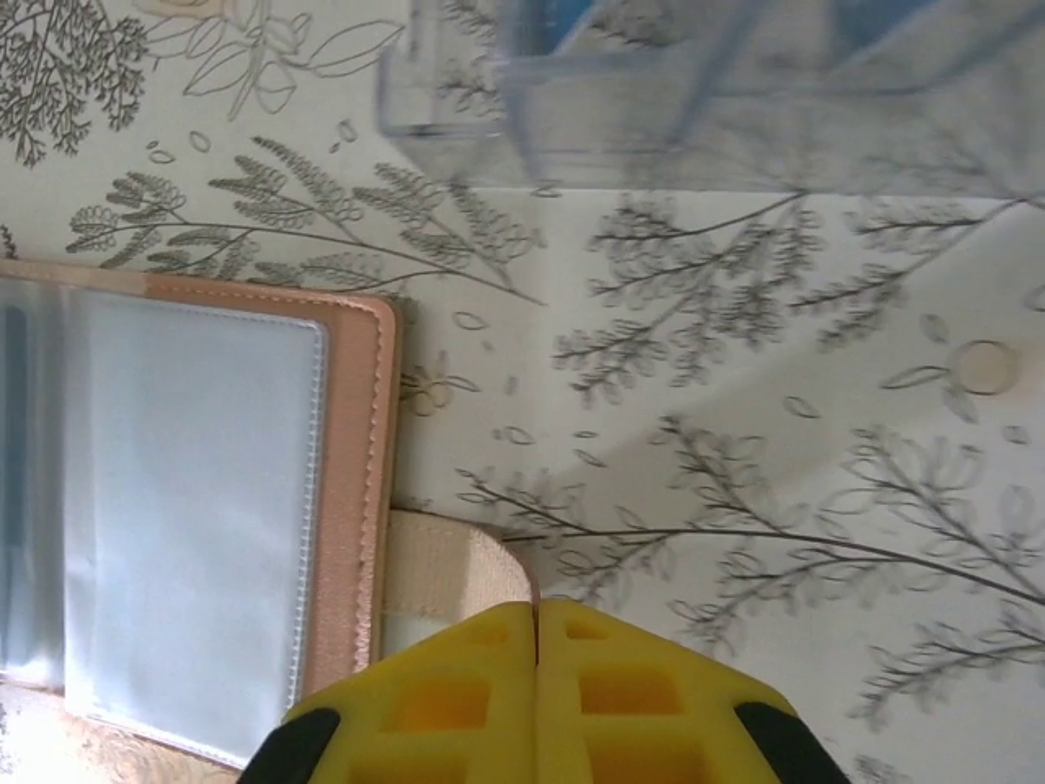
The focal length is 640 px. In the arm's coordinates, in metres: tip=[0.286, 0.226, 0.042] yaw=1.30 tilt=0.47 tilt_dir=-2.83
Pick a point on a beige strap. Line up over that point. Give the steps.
Beige strap: pixel (466, 564)
Where the gripper would land: (573, 571)
Offset right in the image ≈ -0.021 m
Offset up in the image ≈ 0.000 m
Image right, in the arm's axes = (cos(yaw), sin(yaw)) = (cos(1.30), sin(1.30)) = (0.267, 0.964)
Image up, in the arm's axes = (-sin(yaw), cos(yaw)) = (-0.964, 0.267)
Move = offset right × image right + offset up × image up = -0.021 × (0.267, 0.964) + 0.000 × (-0.964, 0.267) = (-0.006, -0.020) m
New position = tip + move = (0.286, 0.226) + (-0.006, -0.020) = (0.280, 0.206) m
Distance to move = √((-0.006)² + (-0.020)²) = 0.021 m
Lined up before moving (within 0.02 m)? 0.021 ≥ 0.02, so no
